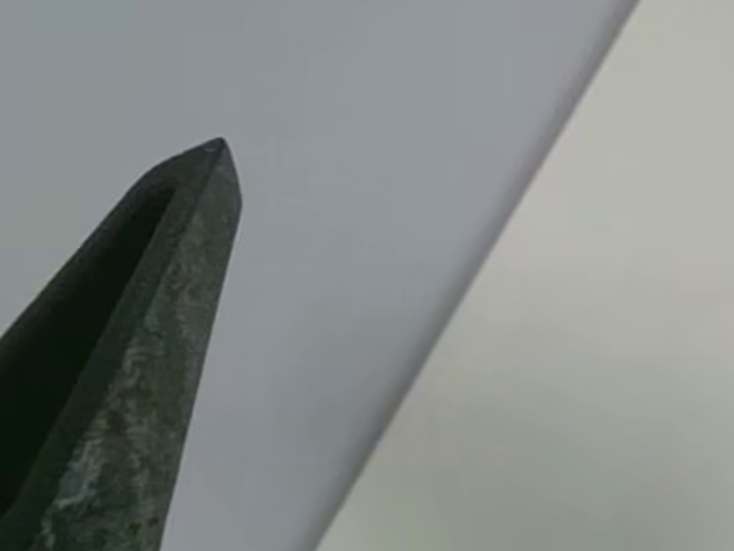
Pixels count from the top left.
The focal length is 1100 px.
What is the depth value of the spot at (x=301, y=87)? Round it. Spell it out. thirty-four centimetres
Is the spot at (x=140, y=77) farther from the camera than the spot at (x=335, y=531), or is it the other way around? the spot at (x=335, y=531)
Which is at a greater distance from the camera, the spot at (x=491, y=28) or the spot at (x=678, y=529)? the spot at (x=491, y=28)
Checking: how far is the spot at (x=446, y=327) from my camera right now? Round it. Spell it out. forty-two centimetres
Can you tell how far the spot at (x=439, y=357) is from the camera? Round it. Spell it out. forty-one centimetres
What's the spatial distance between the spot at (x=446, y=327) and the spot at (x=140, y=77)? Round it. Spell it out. seventeen centimetres
